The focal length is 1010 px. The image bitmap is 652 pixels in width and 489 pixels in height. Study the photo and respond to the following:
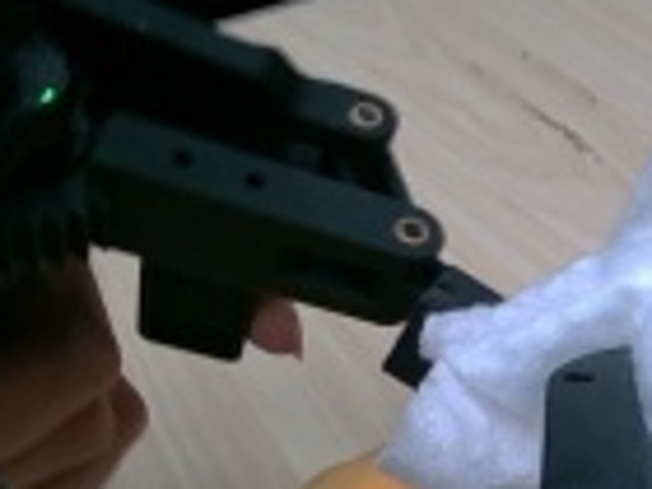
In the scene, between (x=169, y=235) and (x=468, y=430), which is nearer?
(x=468, y=430)

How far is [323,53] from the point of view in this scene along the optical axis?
1.563 feet

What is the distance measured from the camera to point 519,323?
12.3 cm

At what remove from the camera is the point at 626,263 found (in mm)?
125

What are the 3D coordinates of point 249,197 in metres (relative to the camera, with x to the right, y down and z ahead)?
(-0.010, -0.006, 0.151)

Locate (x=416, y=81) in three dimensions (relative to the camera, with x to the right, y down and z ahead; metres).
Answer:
(0.040, -0.069, 0.443)

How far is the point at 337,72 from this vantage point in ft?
1.511

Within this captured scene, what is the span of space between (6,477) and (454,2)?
1.251 ft

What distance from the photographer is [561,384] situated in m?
0.094

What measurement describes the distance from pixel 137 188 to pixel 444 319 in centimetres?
4.6

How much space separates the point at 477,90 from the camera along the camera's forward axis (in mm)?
430

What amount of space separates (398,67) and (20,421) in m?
0.318

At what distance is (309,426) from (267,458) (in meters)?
0.015

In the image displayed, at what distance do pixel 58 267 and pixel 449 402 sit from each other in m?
0.073

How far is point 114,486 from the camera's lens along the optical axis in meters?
0.285

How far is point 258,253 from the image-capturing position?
6.07 inches

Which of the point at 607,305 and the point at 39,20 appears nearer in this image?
the point at 607,305

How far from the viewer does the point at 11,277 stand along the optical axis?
0.507 feet

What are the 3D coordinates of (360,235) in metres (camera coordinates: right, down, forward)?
(0.006, -0.001, 0.150)
